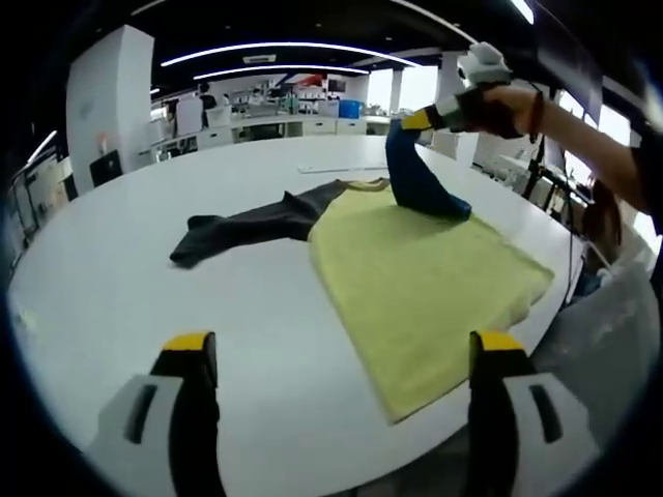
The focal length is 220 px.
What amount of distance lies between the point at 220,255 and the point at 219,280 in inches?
1.97

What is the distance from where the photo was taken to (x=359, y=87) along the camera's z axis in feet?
19.022

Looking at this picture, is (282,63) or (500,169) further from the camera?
(282,63)

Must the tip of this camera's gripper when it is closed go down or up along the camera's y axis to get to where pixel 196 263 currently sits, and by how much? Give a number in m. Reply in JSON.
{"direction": "up", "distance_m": 0.023}

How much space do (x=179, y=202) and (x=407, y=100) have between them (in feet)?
21.325

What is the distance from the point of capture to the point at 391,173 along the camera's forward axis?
36.3 cm

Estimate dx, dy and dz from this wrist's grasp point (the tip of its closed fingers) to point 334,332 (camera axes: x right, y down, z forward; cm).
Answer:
(-0.3, 3.4, 7.0)

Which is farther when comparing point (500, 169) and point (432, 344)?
point (500, 169)

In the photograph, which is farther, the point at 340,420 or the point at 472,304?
the point at 472,304

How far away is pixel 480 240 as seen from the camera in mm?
331

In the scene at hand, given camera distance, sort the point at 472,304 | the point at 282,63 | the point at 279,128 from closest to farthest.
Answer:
1. the point at 472,304
2. the point at 279,128
3. the point at 282,63

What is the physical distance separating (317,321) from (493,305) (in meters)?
0.214

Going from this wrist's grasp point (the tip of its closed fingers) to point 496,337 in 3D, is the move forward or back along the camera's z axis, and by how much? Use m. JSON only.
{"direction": "back", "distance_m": 0.044}

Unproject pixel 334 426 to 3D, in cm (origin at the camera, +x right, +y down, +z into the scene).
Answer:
(-0.5, 13.8, 12.2)

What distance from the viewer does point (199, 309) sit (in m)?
0.196

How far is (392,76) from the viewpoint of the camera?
5.151 m

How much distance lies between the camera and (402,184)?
371 mm

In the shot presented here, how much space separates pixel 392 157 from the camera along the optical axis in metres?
0.338

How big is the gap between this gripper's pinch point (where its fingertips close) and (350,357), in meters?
0.071

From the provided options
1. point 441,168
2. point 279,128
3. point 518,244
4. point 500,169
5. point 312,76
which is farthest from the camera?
point 312,76

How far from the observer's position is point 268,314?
0.672 feet

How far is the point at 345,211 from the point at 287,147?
59.1cm

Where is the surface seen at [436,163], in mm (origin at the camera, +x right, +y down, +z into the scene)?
(386, -321, 777)

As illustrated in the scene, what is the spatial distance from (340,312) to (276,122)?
250.5cm

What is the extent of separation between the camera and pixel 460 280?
0.254 meters

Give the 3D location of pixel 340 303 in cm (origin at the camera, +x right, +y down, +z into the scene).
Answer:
(0.0, 6.3, 22.1)

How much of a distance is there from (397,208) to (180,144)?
15.338 feet
